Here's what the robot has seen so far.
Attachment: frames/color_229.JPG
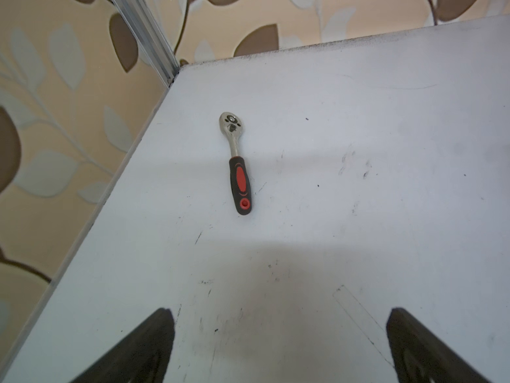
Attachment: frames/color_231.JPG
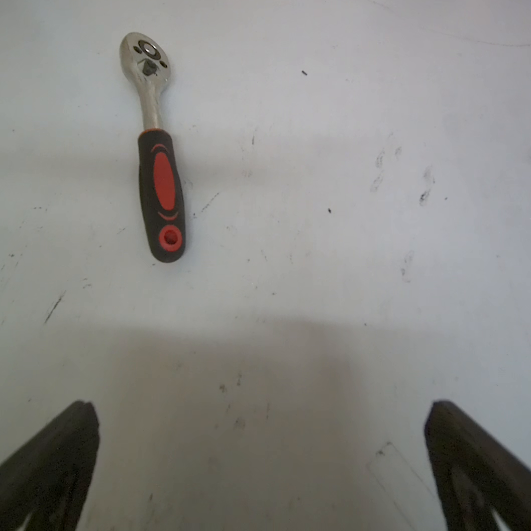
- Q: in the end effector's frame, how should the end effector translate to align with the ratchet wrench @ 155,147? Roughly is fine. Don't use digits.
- Left by five centimetres and up by five centimetres
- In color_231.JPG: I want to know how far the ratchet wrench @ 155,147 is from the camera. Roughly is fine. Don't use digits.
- Seventeen centimetres
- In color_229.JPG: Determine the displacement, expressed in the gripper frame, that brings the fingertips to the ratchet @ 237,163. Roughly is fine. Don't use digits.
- Left by five centimetres, up by one centimetre and forward by seventeen centimetres
